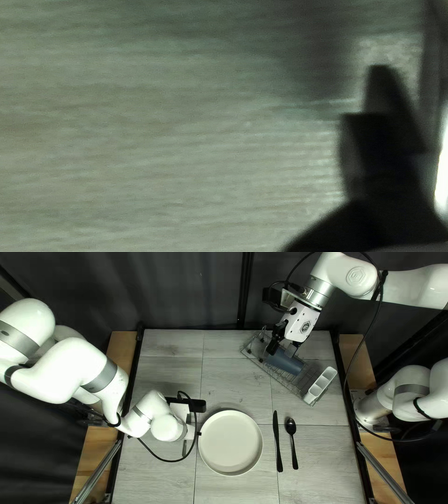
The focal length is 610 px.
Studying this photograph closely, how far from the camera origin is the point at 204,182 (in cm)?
17.7

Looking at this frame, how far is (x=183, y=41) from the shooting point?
160 mm

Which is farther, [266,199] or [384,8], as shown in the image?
[266,199]

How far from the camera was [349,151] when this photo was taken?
0.451ft

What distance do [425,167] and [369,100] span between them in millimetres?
33

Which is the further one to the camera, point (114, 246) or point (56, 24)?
point (114, 246)

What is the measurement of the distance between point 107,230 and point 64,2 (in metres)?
0.069

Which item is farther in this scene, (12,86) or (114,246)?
(114,246)

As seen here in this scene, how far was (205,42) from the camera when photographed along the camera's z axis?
16.1 centimetres

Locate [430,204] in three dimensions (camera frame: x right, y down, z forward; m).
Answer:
(0.037, 0.014, 0.109)

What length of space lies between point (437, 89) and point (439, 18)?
2.0 centimetres

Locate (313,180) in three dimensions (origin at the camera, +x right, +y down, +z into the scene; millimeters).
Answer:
(26, 16, 178)

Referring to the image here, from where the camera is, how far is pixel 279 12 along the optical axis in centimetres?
15.8

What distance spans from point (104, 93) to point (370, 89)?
0.071 meters

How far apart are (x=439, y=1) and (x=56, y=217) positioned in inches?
4.87

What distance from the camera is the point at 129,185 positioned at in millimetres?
177

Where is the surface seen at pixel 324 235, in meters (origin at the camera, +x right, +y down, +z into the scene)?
(0.018, 0.020, 0.110)

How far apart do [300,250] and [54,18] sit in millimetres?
91

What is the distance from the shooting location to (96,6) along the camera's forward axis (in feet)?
0.512

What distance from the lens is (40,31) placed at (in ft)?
0.519

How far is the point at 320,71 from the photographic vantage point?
0.165 meters
